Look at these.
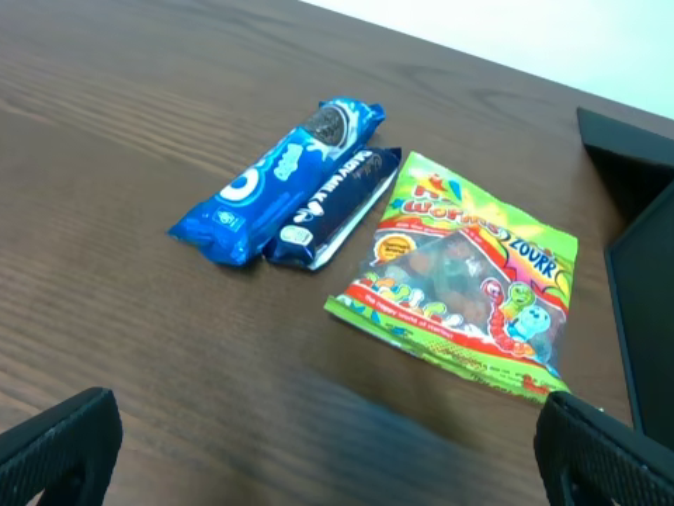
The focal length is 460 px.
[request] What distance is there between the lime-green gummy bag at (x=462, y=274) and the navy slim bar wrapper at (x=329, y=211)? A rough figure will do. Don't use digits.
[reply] ninety millimetres
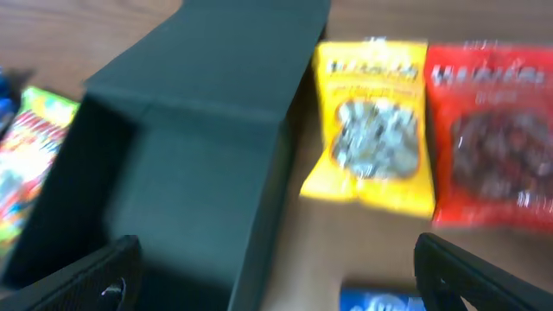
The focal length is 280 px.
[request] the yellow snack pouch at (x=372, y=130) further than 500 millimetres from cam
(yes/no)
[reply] no
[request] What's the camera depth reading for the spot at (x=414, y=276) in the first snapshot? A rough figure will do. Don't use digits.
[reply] two hundred sixty-eight millimetres
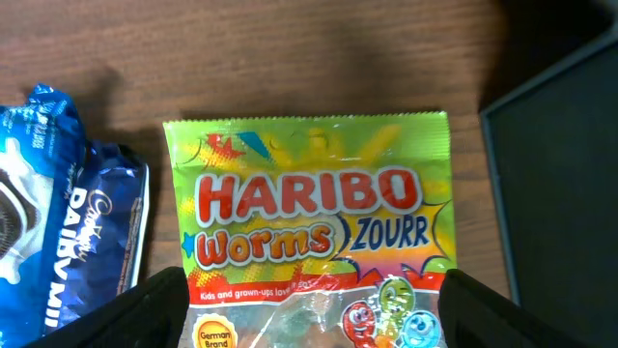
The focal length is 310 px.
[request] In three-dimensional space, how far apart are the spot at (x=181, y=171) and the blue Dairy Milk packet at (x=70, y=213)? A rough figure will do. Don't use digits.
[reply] fifty-one millimetres
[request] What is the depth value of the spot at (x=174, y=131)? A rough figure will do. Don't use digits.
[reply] one hundred fifty-two millimetres
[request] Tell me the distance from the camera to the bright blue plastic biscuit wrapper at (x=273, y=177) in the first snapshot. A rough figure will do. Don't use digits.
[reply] two hundred seventy millimetres
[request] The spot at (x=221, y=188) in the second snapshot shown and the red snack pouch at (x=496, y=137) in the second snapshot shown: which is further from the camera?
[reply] the spot at (x=221, y=188) in the second snapshot shown
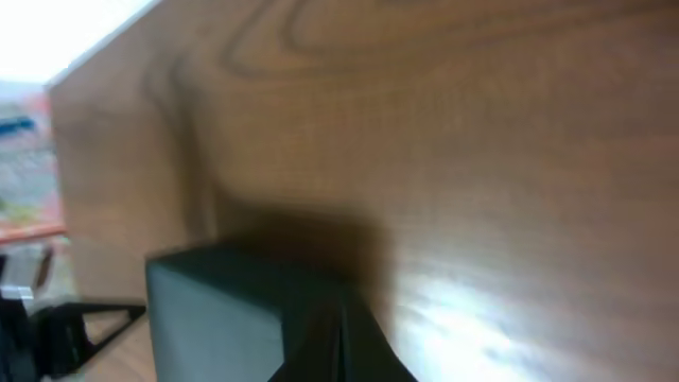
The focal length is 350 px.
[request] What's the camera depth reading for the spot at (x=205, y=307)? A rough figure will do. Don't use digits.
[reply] two hundred sixty-four millimetres
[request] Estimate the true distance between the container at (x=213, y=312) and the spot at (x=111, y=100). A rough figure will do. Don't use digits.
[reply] four hundred sixty-one millimetres
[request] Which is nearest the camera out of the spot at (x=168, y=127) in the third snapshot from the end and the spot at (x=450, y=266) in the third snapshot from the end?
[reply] the spot at (x=450, y=266) in the third snapshot from the end
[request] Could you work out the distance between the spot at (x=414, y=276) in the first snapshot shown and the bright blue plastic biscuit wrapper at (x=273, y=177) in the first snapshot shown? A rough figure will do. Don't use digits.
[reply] one hundred two millimetres
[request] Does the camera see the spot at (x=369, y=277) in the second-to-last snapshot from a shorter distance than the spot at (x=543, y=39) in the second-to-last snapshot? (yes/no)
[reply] yes
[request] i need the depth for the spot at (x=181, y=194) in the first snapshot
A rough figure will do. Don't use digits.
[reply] three hundred two millimetres
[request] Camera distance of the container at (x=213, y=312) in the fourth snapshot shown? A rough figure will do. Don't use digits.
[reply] two hundred fifty-seven millimetres
